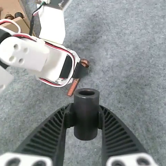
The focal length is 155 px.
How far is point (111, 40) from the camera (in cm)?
32.4
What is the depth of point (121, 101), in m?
0.275
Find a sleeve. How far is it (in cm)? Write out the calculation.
Pixel: (85, 121)
Edges: (86, 88), (86, 140)
Apparent span = 140 - 88 = 52 px
Real span: about 4.2 cm
Depth = focal length * real span / apparent span = 155 * 4.2 / 52 = 12.5 cm
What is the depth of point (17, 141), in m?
0.264
